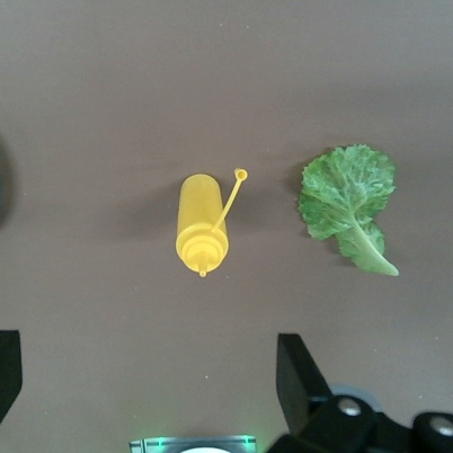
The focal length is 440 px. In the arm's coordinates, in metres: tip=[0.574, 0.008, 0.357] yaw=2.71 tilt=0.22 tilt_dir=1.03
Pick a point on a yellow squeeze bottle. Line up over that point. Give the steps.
Yellow squeeze bottle: at (203, 243)
Where the gripper would land: (175, 135)
Error right in the picture ≈ 0.027 m
Error up in the picture ≈ -0.064 m
Picture right, in the arm's axes = (cos(yaw), sin(yaw)) = (cos(2.71), sin(2.71)) = (-0.908, 0.418)
Picture up, in the arm's axes = (-sin(yaw), cos(yaw)) = (-0.418, -0.908)
Move = error right × picture right + error up × picture up = 0.027 × (-0.908, 0.418) + (-0.064) × (-0.418, -0.908) = (0.002, 0.069) m
New position = tip + move = (0.574, 0.008) + (0.002, 0.069) = (0.576, 0.077) m
Distance to move = √(0.002² + 0.069²) = 0.069 m
Lined up already (within 0.02 m)? 0.069 ≥ 0.02, so no
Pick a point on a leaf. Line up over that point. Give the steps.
Leaf: at (348, 183)
Where the gripper would land: (175, 135)
Error right in the picture ≈ 0.197 m
Error up in the picture ≈ -0.052 m
Picture right, in the arm's axes = (cos(yaw), sin(yaw)) = (cos(2.71), sin(2.71)) = (-0.908, 0.418)
Picture up, in the arm's axes = (-sin(yaw), cos(yaw)) = (-0.418, -0.908)
Move = error right × picture right + error up × picture up = 0.197 × (-0.908, 0.418) + (-0.052) × (-0.418, -0.908) = (-0.157, 0.130) m
New position = tip + move = (0.574, 0.008) + (-0.157, 0.130) = (0.417, 0.138) m
Distance to move = √((-0.157)² + 0.130²) = 0.204 m
Lined up already (within 0.02 m)? 0.204 ≥ 0.02, so no
